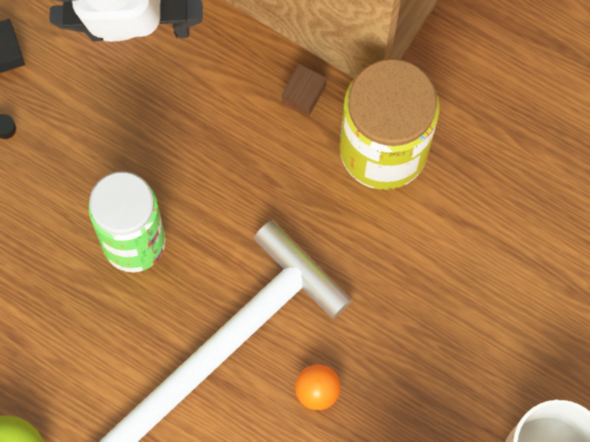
<question>The jar at 388,123 is how far from the camera? Use feet. A rough figure will do. Use a full sentence.</question>
<answer>The range from the camera to the jar at 388,123 is 6 ft.</answer>
<question>Distance of the spot at pixel 352,147 from the lens? Use feet. A rough figure will do. Use a full sentence.</question>
<answer>The depth at the spot at pixel 352,147 is 6 ft.</answer>
<question>Give me the depth of the hammer at 238,329. Use feet. A rough figure will do. Use a full sentence.</question>
<answer>The hammer at 238,329 is at a depth of 6 ft.</answer>
<question>how far away is the ball at 317,387 from the camera in this shot
Use feet. A rough figure will do. Use a full sentence.</question>
<answer>Seen from the camera, the ball at 317,387 lies at a depth of 6 ft.</answer>
<question>Find the depth of the block at 303,89. Use feet. A rough figure will do. Use a full sentence.</question>
<answer>The depth at the block at 303,89 is 6 ft.</answer>
<question>Depth estimate for the spot at pixel 280,259, please. Use feet. A rough figure will do. Use a full sentence.</question>
<answer>Relative to the camera, the spot at pixel 280,259 sits at a depth of 6 ft.</answer>
